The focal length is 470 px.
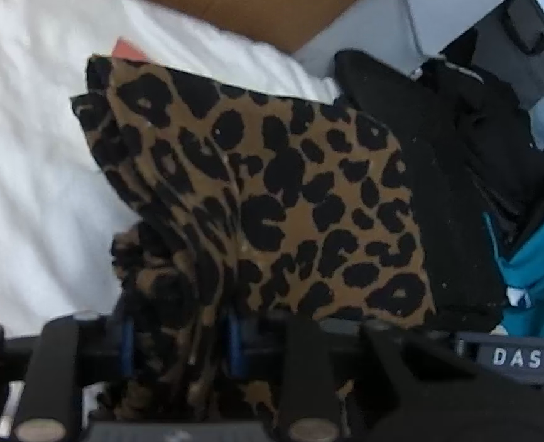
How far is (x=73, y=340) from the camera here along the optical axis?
0.082m

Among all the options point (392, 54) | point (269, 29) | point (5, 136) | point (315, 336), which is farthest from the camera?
point (392, 54)

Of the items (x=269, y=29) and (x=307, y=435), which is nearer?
(x=307, y=435)

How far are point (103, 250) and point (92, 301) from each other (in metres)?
0.030

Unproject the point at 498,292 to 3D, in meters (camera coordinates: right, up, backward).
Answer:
(0.263, -0.085, -0.486)

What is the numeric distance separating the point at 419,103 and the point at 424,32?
8.1 centimetres

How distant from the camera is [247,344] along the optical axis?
10.0cm

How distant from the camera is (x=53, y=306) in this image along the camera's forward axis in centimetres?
19.6

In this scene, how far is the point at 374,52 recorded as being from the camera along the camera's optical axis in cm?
48.0

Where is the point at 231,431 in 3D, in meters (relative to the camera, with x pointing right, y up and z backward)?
(-0.005, -0.030, -0.062)

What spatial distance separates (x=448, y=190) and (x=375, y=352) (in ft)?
1.380

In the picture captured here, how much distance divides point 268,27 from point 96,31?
0.162 meters

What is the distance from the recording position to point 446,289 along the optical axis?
0.392 metres

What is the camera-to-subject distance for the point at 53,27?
0.819 feet

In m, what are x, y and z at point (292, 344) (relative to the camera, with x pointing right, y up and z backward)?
(0.005, -0.024, -0.089)

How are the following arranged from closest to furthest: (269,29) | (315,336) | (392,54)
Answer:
1. (315,336)
2. (269,29)
3. (392,54)

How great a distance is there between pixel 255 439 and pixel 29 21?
0.278 m

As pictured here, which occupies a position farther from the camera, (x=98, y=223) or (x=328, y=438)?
(x=98, y=223)

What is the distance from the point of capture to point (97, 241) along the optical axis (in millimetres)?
228

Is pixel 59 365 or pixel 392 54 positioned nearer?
pixel 59 365

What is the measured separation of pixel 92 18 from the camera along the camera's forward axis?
27.3cm

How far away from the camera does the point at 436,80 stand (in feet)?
1.801

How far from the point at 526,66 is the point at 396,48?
0.439 meters
